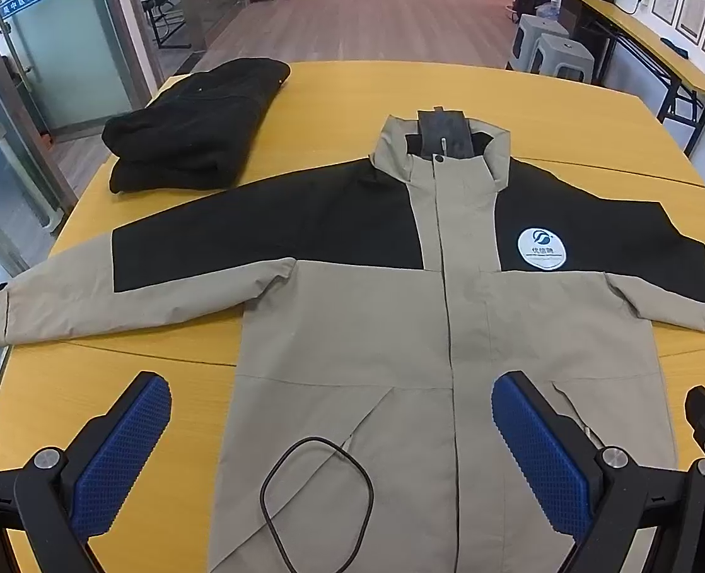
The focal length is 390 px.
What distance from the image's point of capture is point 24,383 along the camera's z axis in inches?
12.92

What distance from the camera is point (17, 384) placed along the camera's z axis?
1.072 feet

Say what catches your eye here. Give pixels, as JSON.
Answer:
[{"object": "thin black cable", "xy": [319, 510]}, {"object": "yellow table", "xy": [105, 397]}, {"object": "folded black garment", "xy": [199, 131]}]

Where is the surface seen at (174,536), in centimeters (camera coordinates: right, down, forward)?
(-15.2, 22.3, 26.4)

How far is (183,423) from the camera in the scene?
32.2 cm

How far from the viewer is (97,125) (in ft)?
5.794

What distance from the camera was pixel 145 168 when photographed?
1.582 ft

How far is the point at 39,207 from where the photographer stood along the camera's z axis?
1077mm

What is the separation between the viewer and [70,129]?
1773 millimetres

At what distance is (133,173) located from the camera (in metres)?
0.480

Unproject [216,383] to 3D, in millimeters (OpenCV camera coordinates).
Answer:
(-127, 93, 345)
